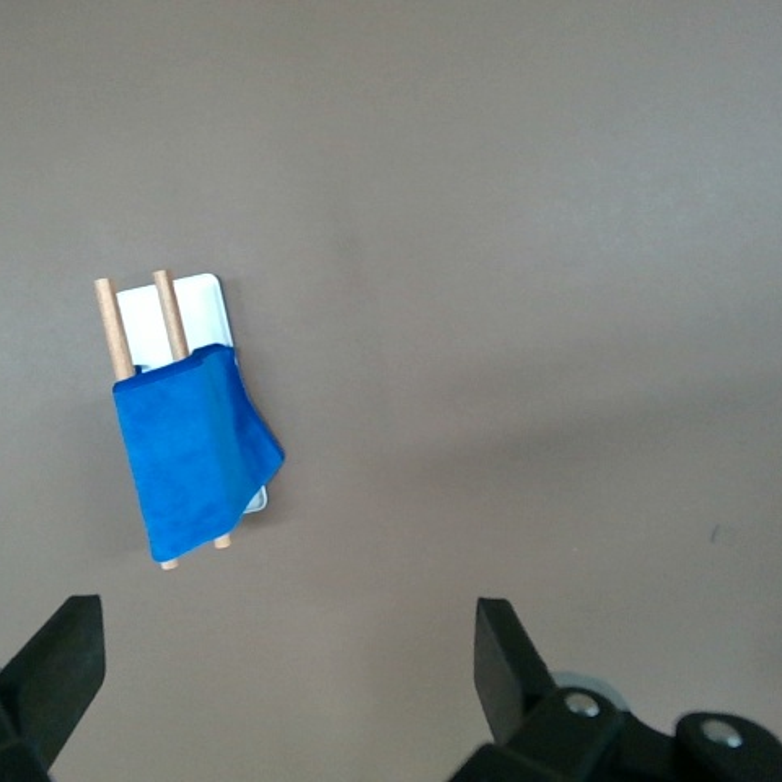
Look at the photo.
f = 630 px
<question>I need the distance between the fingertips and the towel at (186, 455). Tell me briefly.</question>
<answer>37.4 centimeters away.</answer>
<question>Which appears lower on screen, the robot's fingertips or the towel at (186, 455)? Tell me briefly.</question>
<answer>In the photo, the robot's fingertips appear lower than the towel at (186, 455).</answer>
